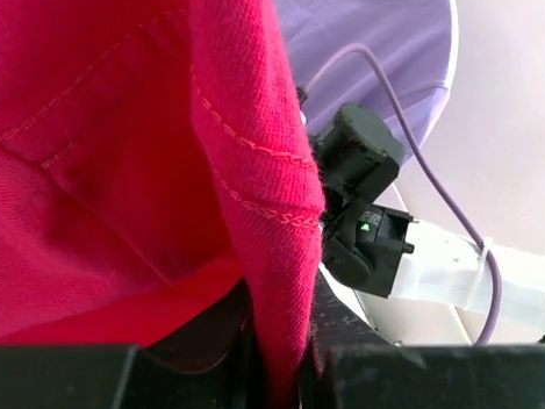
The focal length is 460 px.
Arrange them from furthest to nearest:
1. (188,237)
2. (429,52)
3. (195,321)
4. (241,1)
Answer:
(429,52)
(188,237)
(195,321)
(241,1)

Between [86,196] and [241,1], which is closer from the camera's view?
[241,1]

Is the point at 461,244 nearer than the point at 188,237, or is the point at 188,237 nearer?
the point at 188,237

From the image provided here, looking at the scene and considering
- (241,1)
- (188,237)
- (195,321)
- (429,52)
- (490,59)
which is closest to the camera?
(241,1)

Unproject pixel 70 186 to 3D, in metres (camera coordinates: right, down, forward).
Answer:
(-0.077, -0.007, 0.179)

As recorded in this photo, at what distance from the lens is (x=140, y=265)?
17.5 cm

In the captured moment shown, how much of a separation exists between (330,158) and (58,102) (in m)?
0.23

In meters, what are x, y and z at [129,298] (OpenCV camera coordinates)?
(-0.053, 0.035, 0.173)

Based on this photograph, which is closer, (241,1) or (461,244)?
(241,1)

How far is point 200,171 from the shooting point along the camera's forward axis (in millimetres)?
158

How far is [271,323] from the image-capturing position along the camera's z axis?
84 millimetres

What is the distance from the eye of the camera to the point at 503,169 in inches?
28.26

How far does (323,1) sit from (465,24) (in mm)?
258

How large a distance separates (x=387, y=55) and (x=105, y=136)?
497 millimetres

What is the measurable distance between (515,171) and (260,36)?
746 millimetres

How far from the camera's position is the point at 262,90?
77 mm

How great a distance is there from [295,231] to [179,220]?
0.312ft

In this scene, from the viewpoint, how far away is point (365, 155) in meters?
0.36

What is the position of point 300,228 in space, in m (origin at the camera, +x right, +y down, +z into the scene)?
(0.005, 0.004, 0.081)

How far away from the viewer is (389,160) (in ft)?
1.18

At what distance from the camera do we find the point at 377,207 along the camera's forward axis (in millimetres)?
430

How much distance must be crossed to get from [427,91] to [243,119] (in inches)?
20.88

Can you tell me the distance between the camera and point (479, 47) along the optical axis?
0.72 metres
